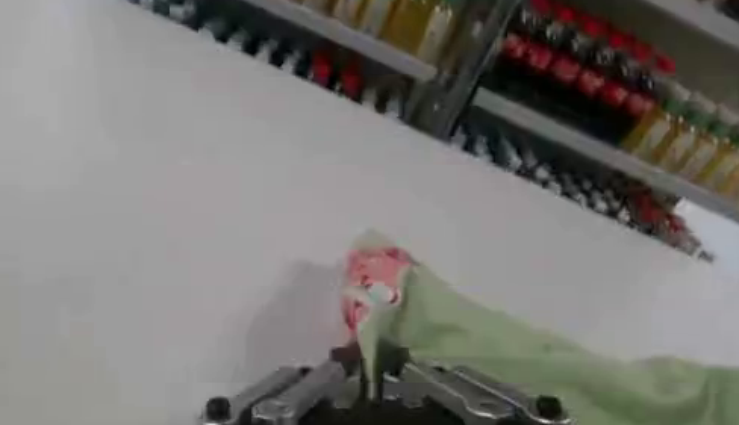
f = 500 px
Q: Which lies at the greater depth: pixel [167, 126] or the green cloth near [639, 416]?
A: Pixel [167, 126].
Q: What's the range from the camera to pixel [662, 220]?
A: Approx. 147.8 cm.
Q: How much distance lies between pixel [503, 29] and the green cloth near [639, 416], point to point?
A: Approx. 96.0 cm.
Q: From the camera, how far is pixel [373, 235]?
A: Approx. 35.7 cm.
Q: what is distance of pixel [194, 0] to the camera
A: Approx. 132.4 cm.
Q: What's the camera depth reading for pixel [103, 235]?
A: Approx. 24.6 cm.
